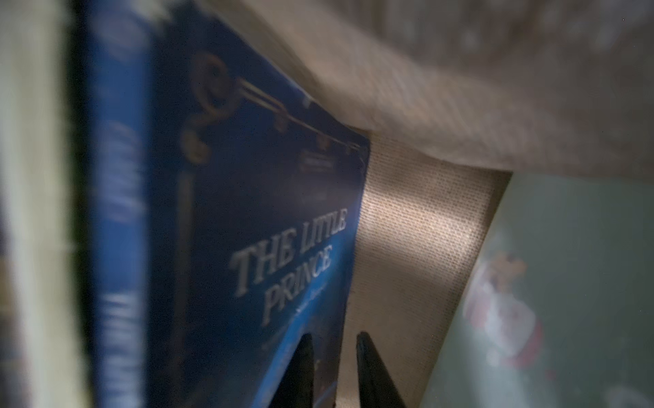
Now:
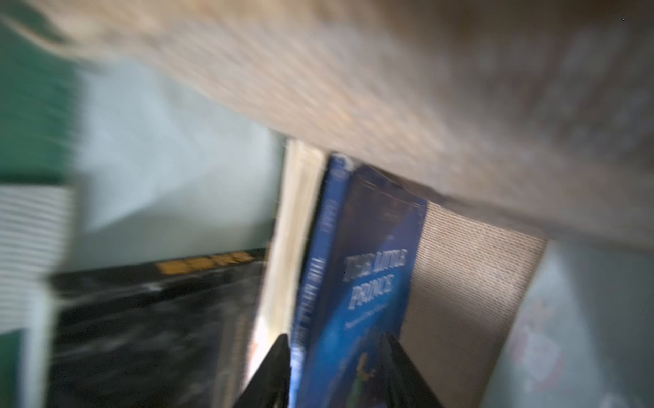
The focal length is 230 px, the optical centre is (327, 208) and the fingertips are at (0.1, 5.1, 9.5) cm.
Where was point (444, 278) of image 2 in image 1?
[393, 236]
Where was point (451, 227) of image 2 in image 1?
[400, 172]
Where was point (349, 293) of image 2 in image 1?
[259, 304]
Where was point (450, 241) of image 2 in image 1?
[398, 190]
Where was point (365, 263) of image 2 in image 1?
[281, 248]
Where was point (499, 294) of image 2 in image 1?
[453, 247]
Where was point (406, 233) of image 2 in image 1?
[345, 186]
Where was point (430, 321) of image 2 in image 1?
[380, 287]
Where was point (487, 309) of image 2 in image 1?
[441, 266]
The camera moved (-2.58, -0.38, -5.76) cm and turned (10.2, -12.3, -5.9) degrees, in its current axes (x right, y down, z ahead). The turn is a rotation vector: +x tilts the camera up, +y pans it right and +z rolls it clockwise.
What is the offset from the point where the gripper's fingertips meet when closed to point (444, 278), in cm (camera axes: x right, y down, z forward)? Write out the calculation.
Same point in image 1: (393, 236)
Lens distortion: small, but non-square pixels can throw off triangulation
Estimated depth ~ 20.5 cm
Right of the camera ~ 10.4 cm
Down from the camera ~ 5.8 cm
Offset = (right, down, depth) - fingertips = (10.4, 5.8, 20.5) - (0.1, 5.1, 9.5) = (10.3, 0.7, 11.0) cm
Is that point where the fingertips would close? no
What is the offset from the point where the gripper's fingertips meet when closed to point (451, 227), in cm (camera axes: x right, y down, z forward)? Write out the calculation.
Same point in image 1: (400, 172)
Lens distortion: small
Corrected for the turn = (400, 172) rotated by (-10.2, 12.3, 5.9) degrees = (460, 223)
Disparity in x = 460 - 451 = 9 px, too small to triangulate
Estimated depth ~ 20.4 cm
Right of the camera ~ 11.0 cm
Down from the camera ~ 1.5 cm
Offset = (right, down, depth) - fingertips = (11.0, 1.5, 20.4) - (0.1, 5.1, 9.5) = (10.9, -3.6, 10.9) cm
Is that point where the fingertips would close? no
